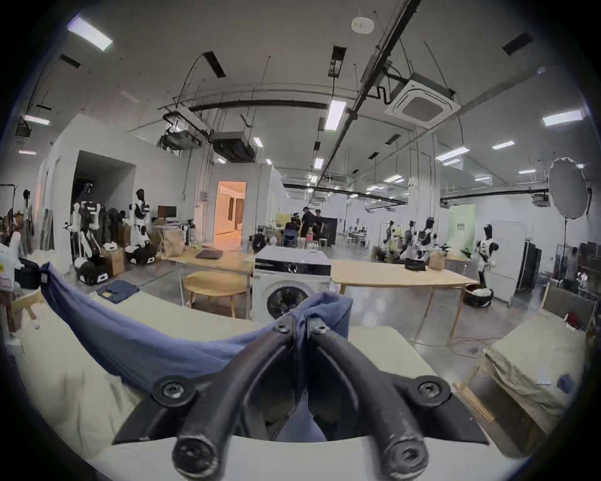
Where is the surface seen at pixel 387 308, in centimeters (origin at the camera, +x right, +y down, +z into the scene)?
(135.2, 104.8, 241.1)

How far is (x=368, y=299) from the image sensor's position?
280.1 centimetres

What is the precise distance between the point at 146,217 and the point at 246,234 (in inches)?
142.35

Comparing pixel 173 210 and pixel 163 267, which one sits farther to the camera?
pixel 173 210

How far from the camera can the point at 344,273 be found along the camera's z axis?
146.0 centimetres

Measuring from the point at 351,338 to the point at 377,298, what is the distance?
235.6 centimetres

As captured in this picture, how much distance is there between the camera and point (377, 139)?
6381 millimetres

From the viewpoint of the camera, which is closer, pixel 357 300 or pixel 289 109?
pixel 357 300

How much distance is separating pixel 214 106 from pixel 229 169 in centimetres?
300.7

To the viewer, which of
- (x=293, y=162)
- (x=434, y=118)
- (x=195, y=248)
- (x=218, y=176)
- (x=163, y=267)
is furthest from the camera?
(x=293, y=162)

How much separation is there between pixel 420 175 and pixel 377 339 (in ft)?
21.22

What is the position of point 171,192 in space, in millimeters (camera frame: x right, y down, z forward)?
(-4222, -1588, 4698)

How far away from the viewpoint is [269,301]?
4.375ft

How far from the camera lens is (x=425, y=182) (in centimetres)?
511.2

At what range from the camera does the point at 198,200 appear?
5414 millimetres

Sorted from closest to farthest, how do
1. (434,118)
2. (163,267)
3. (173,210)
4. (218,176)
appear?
(434,118)
(163,267)
(173,210)
(218,176)

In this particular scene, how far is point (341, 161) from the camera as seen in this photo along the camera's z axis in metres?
7.84

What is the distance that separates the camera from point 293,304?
1348mm

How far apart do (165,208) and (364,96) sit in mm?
5773

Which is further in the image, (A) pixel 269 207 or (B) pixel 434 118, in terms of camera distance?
(A) pixel 269 207

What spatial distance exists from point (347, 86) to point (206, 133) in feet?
14.12

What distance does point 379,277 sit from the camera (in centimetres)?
141.7

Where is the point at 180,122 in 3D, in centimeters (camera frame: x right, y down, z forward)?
(-364.2, -357.4, 380.7)
